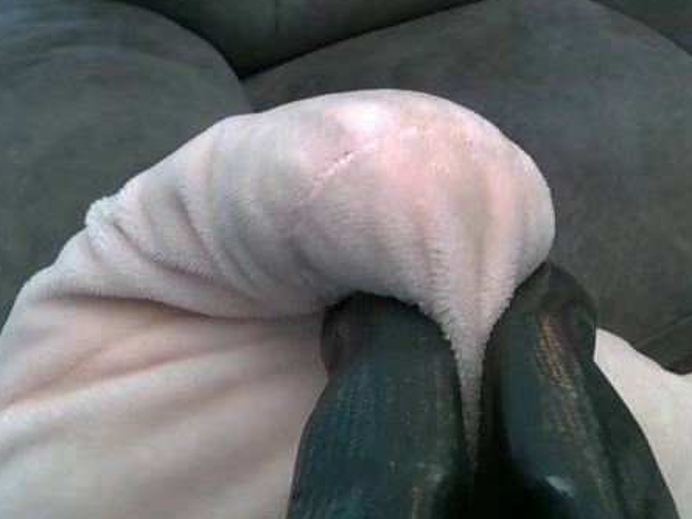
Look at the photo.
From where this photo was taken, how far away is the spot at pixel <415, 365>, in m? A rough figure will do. 0.07m, roughly.
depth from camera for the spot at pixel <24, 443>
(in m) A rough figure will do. Its depth is about 0.12m.
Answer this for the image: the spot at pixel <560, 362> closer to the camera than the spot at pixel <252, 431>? yes
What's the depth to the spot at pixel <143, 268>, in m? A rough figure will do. Its depth is about 0.12m.
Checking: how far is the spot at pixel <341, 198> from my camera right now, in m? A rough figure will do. The camera is 0.08m from the spot at pixel <341, 198>.
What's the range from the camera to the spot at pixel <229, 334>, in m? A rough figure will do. The camera is 0.12m from the spot at pixel <229, 334>.
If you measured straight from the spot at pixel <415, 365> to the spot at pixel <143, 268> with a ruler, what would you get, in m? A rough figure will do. Roughly 0.07m in a straight line.
